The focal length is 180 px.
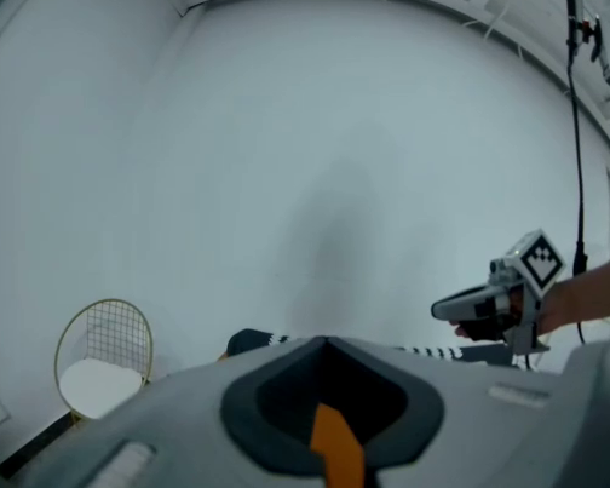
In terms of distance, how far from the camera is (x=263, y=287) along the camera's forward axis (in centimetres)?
81.2

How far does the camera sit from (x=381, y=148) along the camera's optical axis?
2.290 feet

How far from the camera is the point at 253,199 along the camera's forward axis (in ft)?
2.552

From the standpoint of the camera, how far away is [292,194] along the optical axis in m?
0.762

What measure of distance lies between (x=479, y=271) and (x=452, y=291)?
0.188 metres

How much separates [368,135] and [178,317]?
1318 millimetres

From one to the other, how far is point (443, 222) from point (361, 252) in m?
0.408

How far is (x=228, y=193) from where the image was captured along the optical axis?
78.4 cm

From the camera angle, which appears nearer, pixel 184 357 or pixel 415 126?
pixel 415 126

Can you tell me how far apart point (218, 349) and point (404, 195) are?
1.197 metres

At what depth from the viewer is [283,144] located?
0.745 m

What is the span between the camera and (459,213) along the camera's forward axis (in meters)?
0.666

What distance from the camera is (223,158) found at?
77.1cm

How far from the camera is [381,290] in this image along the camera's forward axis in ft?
2.454

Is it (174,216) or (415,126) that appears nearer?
(415,126)

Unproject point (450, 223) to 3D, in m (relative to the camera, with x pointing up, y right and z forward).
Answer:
(0.100, 0.658, 0.677)

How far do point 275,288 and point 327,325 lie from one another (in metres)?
0.295

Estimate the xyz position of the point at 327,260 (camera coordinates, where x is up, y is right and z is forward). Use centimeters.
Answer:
(-7.3, 9.7, 77.3)

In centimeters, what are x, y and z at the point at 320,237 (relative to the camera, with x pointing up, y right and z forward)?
(2.6, 6.4, 76.8)

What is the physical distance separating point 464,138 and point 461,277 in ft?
2.258
